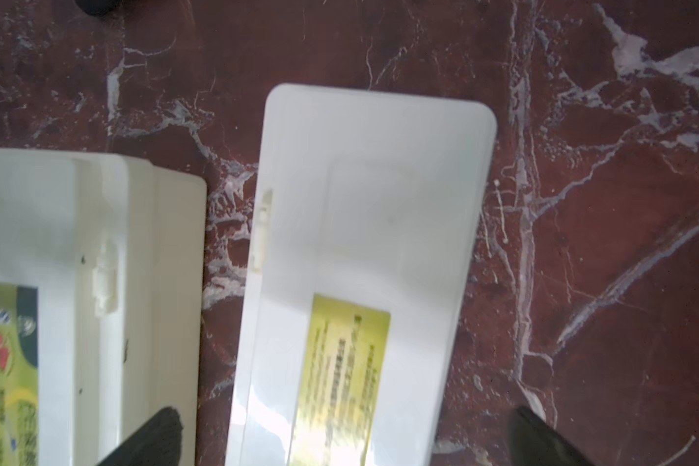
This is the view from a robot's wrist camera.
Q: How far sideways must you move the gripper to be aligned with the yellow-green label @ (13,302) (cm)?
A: left 16.7 cm
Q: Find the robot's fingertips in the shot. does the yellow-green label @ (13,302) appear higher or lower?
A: higher
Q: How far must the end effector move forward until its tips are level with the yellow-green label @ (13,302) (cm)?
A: approximately 7.1 cm
